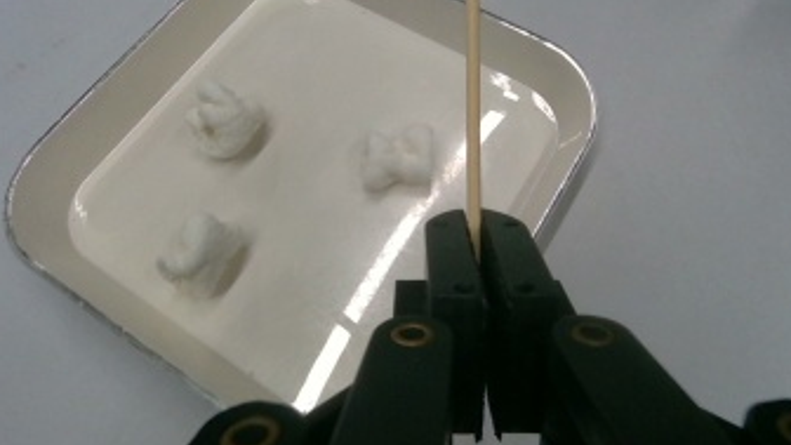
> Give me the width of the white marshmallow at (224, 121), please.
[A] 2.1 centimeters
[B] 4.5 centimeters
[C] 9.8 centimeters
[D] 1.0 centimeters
[A]
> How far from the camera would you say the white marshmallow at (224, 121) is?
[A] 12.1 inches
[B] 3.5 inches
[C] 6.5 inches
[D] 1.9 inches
[C]
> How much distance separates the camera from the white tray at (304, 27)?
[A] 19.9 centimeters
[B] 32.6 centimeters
[A]
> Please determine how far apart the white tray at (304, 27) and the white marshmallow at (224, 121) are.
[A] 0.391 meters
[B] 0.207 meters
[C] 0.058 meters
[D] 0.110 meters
[C]
